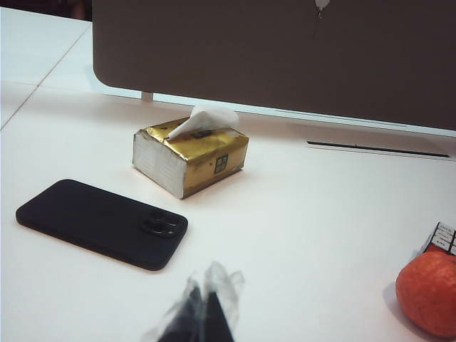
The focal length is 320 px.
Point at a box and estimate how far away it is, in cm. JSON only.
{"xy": [190, 157], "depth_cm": 38.9}
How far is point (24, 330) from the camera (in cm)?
23.7
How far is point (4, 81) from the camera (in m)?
0.607
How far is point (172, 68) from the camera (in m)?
0.635
